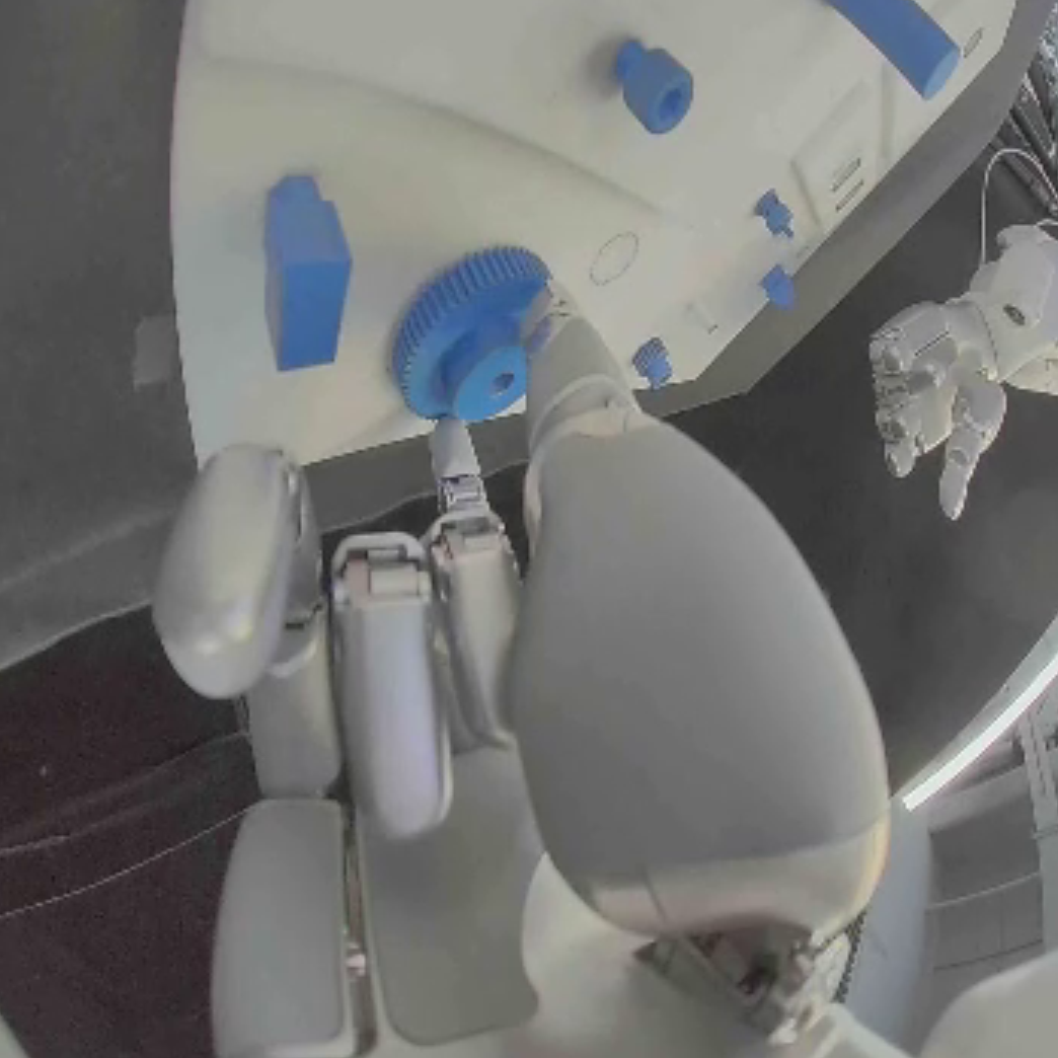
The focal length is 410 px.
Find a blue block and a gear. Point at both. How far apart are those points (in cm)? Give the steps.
Blue block: pixel (308, 262), depth ≈ 5.4 cm
Gear: pixel (475, 335), depth ≈ 11.5 cm
Offset in the image plane ≈ 1.6 cm
Depth offset = 11.5 - 5.4 = 6.1 cm
Straight-line distance = √(offset in the image plane² + depth offset²) = √(1.6² + 6.1²) = 6.3 cm
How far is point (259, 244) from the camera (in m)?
0.067
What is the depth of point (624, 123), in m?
0.088
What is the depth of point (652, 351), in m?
0.244
